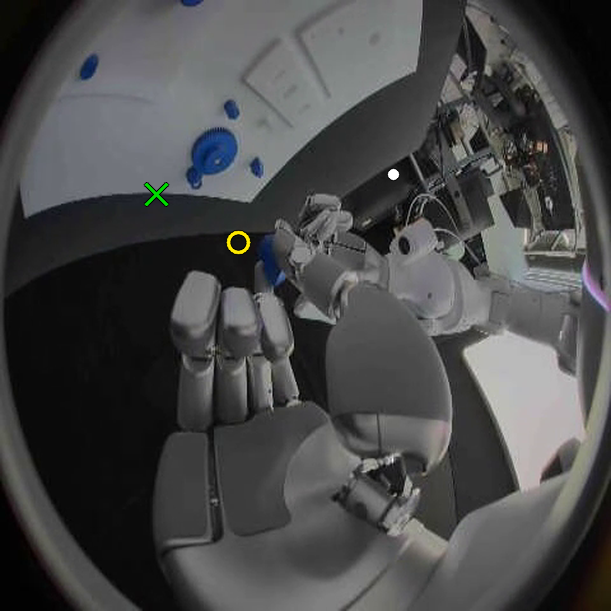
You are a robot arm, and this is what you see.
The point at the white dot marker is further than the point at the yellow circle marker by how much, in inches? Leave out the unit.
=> 8.4
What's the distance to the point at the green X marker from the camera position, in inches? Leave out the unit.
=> 6.8
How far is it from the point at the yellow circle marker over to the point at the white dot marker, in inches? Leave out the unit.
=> 46.9
